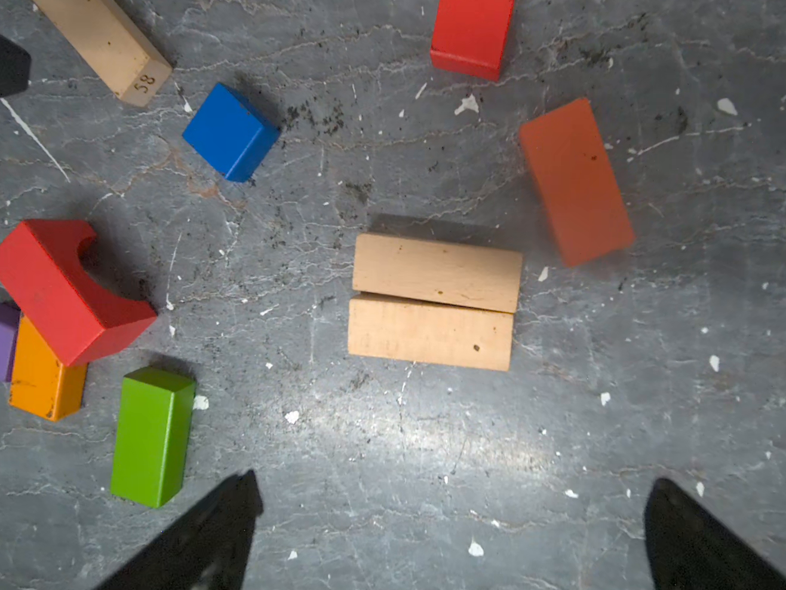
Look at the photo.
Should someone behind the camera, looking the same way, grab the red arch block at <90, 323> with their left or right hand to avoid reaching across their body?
Left.

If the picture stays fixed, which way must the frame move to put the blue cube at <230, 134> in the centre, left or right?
Left.

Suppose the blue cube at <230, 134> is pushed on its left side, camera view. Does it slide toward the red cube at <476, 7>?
Yes.

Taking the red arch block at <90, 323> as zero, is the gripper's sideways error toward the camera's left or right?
Right.

